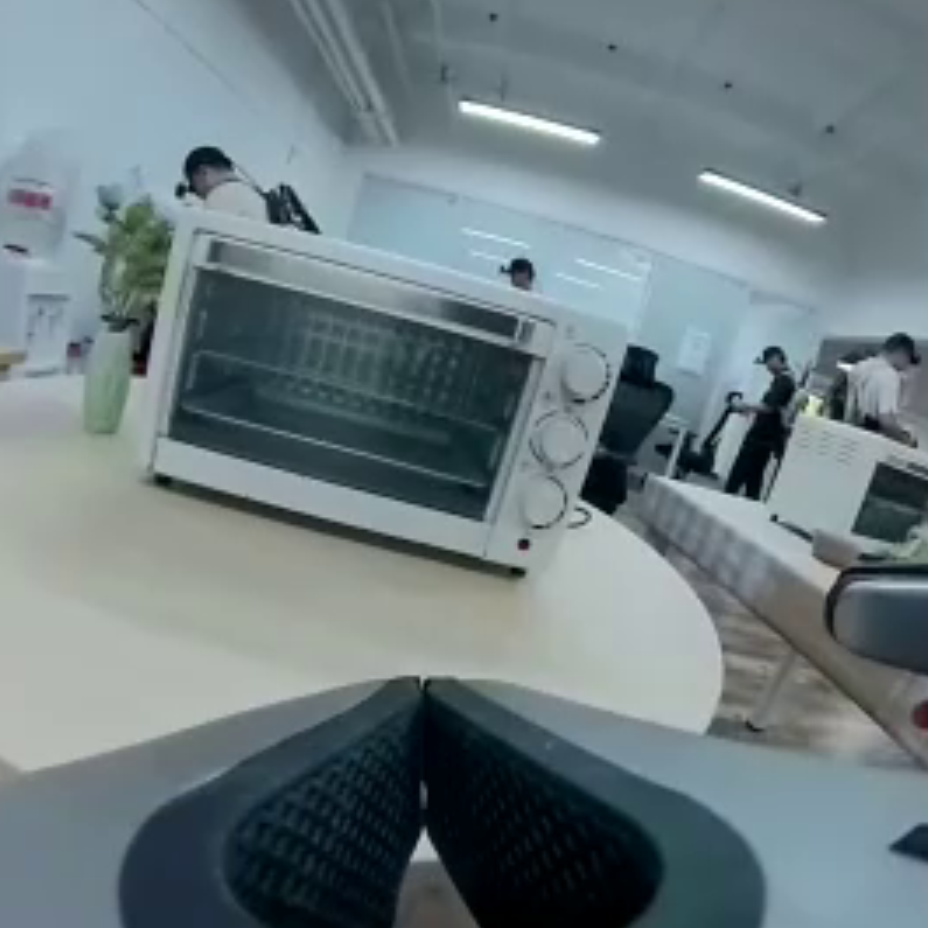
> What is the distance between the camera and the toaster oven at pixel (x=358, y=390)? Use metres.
0.503 m
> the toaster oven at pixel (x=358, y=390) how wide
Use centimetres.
26.8 cm
